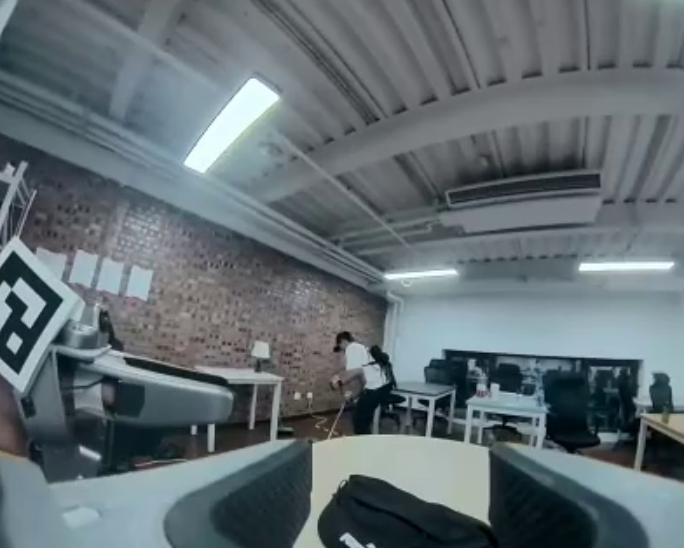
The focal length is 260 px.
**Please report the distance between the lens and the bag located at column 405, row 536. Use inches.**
13.2 in

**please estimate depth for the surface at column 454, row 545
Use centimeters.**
29.1 cm

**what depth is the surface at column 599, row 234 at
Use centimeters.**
251.6 cm

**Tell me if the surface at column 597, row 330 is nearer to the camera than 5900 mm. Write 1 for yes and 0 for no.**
1

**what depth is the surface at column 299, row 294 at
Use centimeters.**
391.8 cm

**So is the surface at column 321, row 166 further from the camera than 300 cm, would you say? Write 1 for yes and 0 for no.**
0

